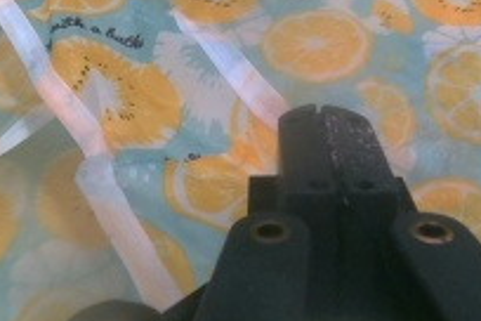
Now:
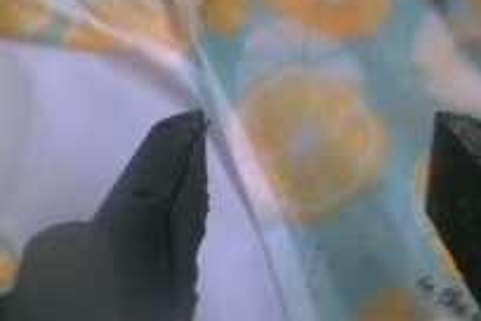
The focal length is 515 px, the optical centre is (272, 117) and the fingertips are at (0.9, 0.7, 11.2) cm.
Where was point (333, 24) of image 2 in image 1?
[100, 239]
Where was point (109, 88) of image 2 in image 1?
out of view
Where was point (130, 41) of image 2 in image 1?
out of view
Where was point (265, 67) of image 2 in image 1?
[32, 292]
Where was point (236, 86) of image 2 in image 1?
[9, 312]
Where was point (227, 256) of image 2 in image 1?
out of view
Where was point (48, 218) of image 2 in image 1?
out of view
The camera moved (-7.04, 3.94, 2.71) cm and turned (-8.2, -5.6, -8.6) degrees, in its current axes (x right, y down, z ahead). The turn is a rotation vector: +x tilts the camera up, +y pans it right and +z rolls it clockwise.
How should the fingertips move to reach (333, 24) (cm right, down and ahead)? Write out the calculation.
Match in image 1: (100, 239)
Lens distortion: small
Without the rotation = (100, 239) rotated by (8.2, 5.6, 8.6) degrees = (147, 139)
Disparity in x = 147 - 333 = -186 px
Pixels from centre = 147 - 272 = -125 px
Depth = (focal length · move right - pixels from centre · move ahead) / disparity = (515 · (-7.04) - (-125) · 2.71) / (-186) = (-3625.6 - (-338.75)) / (-186) = -3286.85 / (-186) = 17.7 cm
Right of the camera = (x - centre x) · depth / focal length = (333 - 272) · 17.7 / 515 = 2.1 cm
Down from the camera = (y - centre y) · depth / focal length = (24 - 117) · 17.7 / 515 = -3.2 cm
From the fingertips = (right, down, depth) - fingertips = (2.1, -3.2, 17.7) - (0.9, 0.7, 11.2) = (1.2, -3.9, 6.5) cm
Would closing now pinch that exact spot? no
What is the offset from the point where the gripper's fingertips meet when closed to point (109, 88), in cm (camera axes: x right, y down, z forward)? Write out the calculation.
Match in image 1: out of view, so can't triangulate
Depth ≈ 18.3 cm
Right of the camera = (x - centre x) · depth / focal length = (109 - 272) · 18.3 / 515 = -5.8 cm
Down from the camera = (y - centre y) · depth / focal length = (88 - 117) · 18.3 / 515 = -1.0 cm
From the fingertips = (right, down, depth) - fingertips = (-5.8, -1.0, 18.3) - (0.9, 0.7, 11.2) = (-6.7, -1.7, 7.1) cm
Would closing now pinch that exact spot? no
